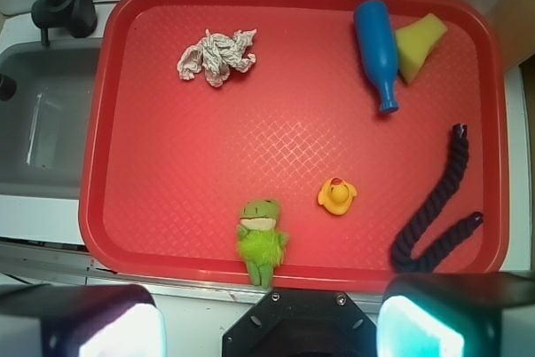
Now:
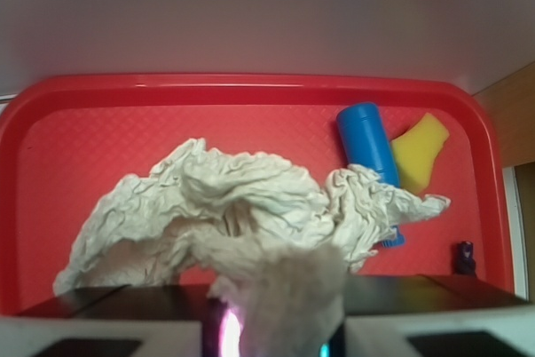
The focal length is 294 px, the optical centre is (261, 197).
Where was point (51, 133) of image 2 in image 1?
[149, 20]
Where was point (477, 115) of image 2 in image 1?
[482, 26]
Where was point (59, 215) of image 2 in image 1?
[148, 72]
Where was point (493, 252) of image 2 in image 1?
[491, 141]
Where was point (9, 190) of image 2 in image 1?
[118, 53]
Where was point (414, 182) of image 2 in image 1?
[411, 61]
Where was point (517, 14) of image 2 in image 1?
out of view
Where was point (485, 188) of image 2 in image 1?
[487, 87]
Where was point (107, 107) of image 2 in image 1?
[188, 5]
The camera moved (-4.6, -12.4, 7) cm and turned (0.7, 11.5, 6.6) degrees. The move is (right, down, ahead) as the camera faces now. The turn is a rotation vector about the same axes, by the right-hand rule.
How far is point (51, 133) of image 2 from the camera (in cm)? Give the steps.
Same point in image 1: (149, 20)
Lens distortion: too large to triangulate
Depth by eye ≈ 21.0 cm
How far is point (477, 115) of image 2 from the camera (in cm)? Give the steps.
Same point in image 1: (482, 26)
Lens distortion: too large to triangulate
Depth by eye ≈ 25.2 cm
